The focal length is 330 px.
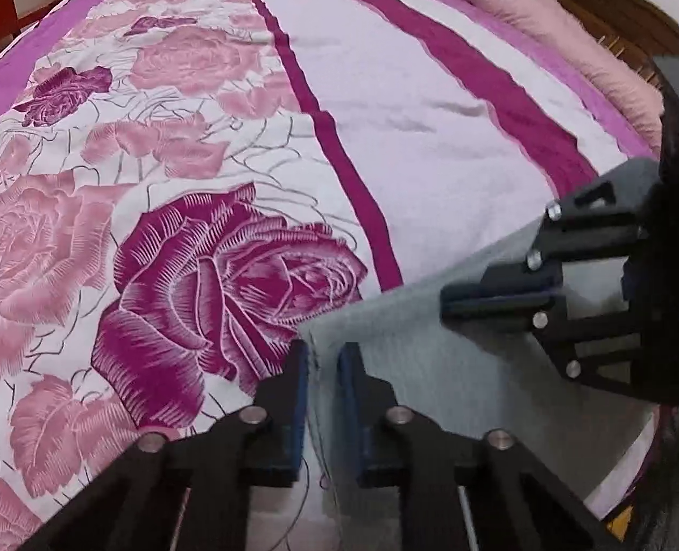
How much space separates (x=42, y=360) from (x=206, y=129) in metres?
0.164

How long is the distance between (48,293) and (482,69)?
22.16 inches

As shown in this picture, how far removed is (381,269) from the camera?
0.521 feet

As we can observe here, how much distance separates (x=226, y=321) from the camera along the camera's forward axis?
127mm

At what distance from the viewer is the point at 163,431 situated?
0.100m

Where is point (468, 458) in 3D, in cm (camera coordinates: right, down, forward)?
(3.1, 4.3, 6.4)

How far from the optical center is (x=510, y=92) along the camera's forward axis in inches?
14.80

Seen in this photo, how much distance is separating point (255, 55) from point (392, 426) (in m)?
0.306

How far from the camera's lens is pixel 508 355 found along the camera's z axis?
14.7 centimetres

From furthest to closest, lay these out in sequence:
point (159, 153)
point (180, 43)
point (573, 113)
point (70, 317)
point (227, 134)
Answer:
1. point (573, 113)
2. point (180, 43)
3. point (227, 134)
4. point (159, 153)
5. point (70, 317)

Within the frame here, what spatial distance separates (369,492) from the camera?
0.355 ft

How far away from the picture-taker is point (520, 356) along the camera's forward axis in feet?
0.485

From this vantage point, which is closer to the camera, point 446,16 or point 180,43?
point 180,43

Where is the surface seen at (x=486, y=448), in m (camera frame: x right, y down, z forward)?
(0.035, 0.040, 0.064)

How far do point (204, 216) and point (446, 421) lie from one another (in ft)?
0.482

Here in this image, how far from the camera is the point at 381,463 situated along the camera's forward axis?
6.5cm

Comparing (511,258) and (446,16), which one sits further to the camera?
(446,16)

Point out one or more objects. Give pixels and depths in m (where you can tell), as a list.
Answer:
- rose-patterned bedspread (205,243): 0.142 m
- grey folded pants (419,377): 0.136 m
- pink pillow (575,33)
